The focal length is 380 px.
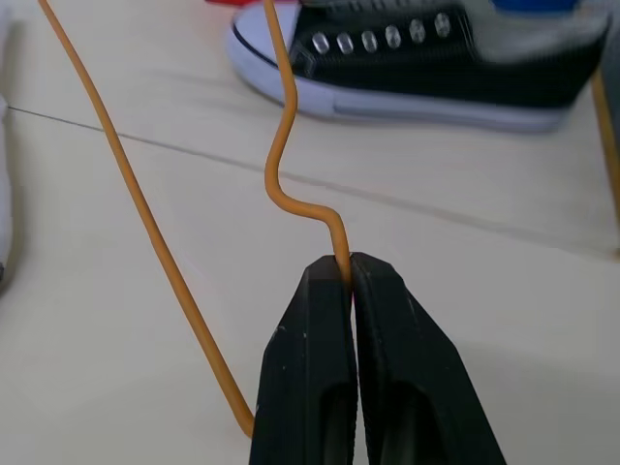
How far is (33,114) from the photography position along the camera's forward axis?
0.275m

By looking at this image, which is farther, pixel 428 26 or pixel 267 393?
pixel 428 26

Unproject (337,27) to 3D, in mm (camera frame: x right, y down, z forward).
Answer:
(23, -152, 276)

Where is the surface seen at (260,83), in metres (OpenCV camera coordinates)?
(-0.036, -0.117, 0.294)

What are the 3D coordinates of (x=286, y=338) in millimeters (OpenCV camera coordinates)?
(-4, 19, 68)

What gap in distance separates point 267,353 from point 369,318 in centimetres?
2.0

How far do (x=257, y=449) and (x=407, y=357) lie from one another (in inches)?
1.08

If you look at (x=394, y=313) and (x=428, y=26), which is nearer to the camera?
(x=394, y=313)

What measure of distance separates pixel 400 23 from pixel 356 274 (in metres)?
0.258

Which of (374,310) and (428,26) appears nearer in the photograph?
(374,310)

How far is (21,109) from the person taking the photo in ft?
0.911

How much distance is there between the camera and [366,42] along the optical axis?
277mm

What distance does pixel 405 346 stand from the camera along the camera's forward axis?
6.4 centimetres

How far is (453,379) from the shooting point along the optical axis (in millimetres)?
61

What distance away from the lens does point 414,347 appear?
0.064 meters

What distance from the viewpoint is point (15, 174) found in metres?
0.243

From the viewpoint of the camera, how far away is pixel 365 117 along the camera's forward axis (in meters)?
0.303

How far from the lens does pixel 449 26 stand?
276mm

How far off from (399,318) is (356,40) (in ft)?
0.857
